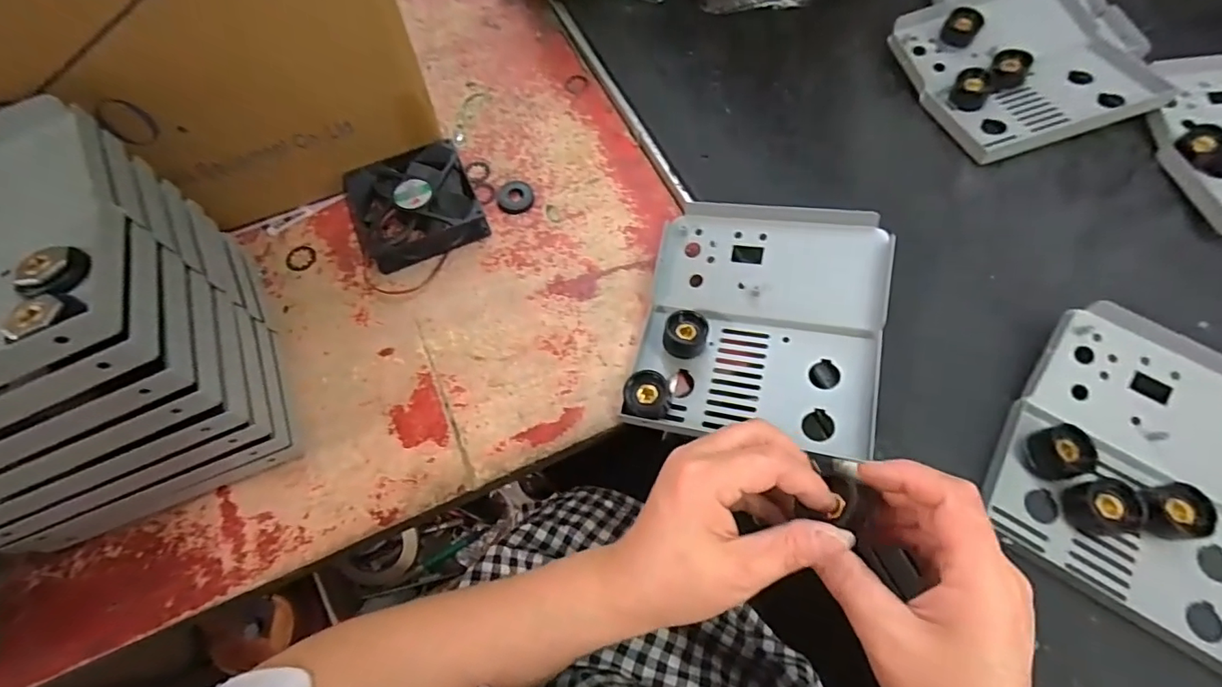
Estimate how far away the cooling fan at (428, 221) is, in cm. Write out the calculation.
Edge pixels: (354, 230), (472, 186)
True size: about 9.9 cm
Size in the image = sqrt((472 - 354)^2 + (230 - 186)^2) = 126 px
Focal length: about 540 px
Distance = focal length * true size / size in the image = 540 * 9.9 / 126 = 42.4 cm
